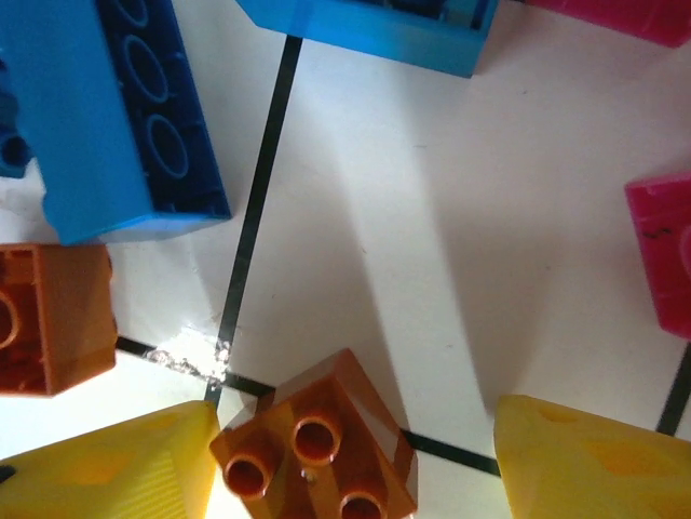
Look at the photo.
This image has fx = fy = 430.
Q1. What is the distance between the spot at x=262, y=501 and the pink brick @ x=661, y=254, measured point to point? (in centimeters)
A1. 9.2 cm

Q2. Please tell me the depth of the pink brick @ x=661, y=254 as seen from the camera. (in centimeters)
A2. 8.3 cm

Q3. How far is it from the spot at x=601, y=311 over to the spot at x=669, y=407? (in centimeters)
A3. 2.4 cm

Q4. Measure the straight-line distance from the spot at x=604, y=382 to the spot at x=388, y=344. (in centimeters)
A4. 4.7 cm

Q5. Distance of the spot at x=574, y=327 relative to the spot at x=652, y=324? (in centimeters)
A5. 1.5 cm

